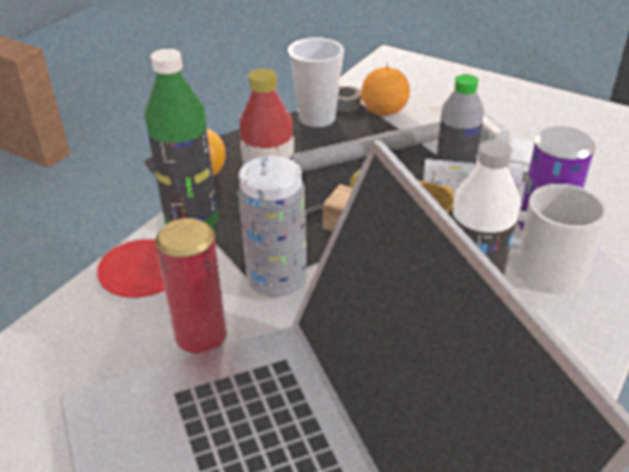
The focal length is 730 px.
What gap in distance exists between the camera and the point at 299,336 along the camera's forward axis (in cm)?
72.1

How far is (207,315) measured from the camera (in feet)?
2.269

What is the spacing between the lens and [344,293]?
2.159ft

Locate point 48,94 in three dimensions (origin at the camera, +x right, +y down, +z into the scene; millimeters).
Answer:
(-913, -480, 2570)

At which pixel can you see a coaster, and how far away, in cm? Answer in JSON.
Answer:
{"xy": [132, 269], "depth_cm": 82.3}

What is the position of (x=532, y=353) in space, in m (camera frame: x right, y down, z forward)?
(0.141, 0.076, 0.461)

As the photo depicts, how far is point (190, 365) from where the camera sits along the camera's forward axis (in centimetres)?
69.6

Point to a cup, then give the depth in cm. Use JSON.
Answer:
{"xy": [317, 79], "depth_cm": 102.0}

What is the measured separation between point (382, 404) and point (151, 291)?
317mm

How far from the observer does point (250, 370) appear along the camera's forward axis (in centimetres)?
69.0

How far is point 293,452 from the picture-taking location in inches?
24.16

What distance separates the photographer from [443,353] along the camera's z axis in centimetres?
53.4

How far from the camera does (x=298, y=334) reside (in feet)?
2.376

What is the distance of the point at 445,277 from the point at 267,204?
228 millimetres

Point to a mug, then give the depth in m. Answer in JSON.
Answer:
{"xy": [558, 247], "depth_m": 0.748}

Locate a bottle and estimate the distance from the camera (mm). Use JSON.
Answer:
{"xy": [180, 144], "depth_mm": 801}
